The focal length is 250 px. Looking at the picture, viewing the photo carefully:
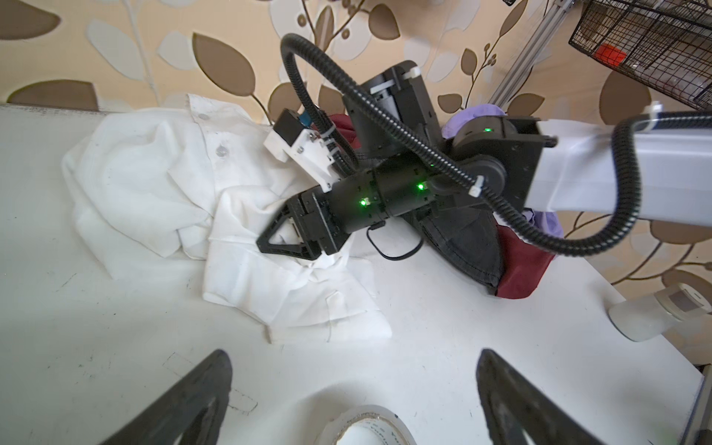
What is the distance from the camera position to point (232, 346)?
0.246 m

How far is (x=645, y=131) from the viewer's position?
0.145 metres

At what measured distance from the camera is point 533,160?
166 mm

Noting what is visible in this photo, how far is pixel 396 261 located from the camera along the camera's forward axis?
0.387 m

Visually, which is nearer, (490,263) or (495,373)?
(495,373)

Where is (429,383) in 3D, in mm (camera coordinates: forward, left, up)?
(286, -86, -175)

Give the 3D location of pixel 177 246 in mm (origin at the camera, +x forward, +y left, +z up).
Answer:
(278, 199, -26)

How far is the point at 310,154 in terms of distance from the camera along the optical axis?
0.216 metres

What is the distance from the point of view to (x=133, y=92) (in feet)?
1.319

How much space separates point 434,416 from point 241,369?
0.206 m

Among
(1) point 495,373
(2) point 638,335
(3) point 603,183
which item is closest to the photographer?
(1) point 495,373

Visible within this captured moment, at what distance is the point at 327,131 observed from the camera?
207 mm

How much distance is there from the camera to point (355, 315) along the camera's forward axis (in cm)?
30.2

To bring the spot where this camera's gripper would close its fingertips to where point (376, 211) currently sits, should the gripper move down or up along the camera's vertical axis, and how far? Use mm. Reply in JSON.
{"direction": "up", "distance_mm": 58}

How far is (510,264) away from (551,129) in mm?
286

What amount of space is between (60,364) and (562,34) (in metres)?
1.043

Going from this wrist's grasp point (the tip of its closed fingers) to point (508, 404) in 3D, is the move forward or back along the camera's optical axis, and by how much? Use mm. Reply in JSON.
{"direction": "back", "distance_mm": 18}

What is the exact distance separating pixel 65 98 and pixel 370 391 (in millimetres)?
576

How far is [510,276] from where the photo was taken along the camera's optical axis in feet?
1.275

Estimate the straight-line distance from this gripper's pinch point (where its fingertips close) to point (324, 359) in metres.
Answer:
0.196

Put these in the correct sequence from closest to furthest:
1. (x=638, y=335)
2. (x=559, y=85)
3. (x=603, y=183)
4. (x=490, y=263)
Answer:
(x=603, y=183)
(x=490, y=263)
(x=638, y=335)
(x=559, y=85)

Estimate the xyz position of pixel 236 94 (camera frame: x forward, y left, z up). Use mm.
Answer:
(469, 224, 223)

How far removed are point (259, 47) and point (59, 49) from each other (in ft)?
0.864

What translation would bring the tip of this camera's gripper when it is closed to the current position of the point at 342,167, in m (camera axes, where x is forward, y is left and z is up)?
(0.130, 0.010, 0.096)

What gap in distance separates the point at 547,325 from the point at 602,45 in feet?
1.852

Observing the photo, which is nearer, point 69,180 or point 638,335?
point 69,180
